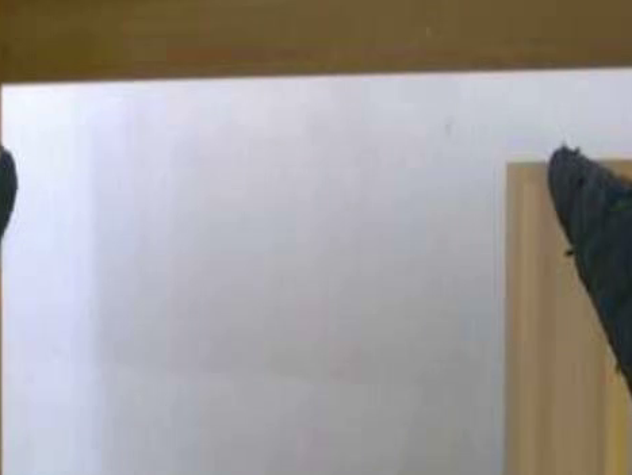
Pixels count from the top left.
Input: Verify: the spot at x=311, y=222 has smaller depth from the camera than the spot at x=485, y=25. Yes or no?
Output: no
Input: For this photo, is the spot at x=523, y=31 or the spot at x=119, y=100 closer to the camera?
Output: the spot at x=523, y=31
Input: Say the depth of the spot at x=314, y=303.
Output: 103.0 cm
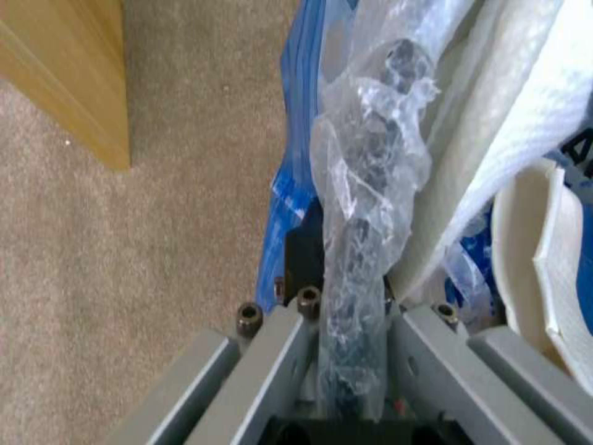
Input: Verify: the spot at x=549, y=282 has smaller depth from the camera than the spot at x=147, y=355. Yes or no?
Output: yes
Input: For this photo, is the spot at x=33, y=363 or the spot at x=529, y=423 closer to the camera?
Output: the spot at x=529, y=423
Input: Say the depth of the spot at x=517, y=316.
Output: 14.2 cm
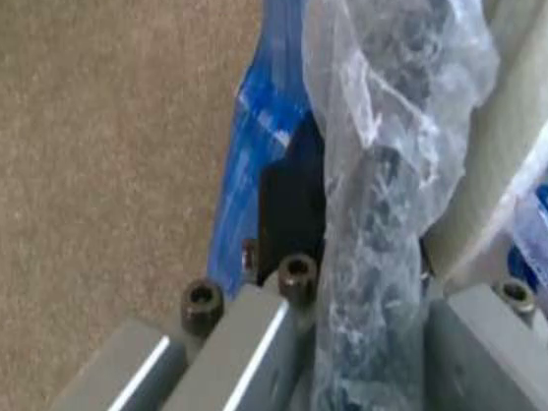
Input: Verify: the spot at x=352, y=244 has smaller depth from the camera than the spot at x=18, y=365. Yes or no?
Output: yes
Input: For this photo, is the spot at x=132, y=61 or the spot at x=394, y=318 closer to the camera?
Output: the spot at x=394, y=318
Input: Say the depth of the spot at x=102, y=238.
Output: 44.7 cm
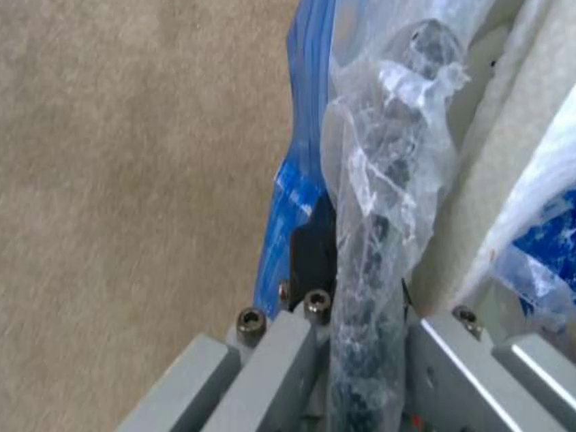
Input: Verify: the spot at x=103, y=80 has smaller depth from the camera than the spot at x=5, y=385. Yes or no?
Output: no
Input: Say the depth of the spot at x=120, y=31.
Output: 46.6 cm
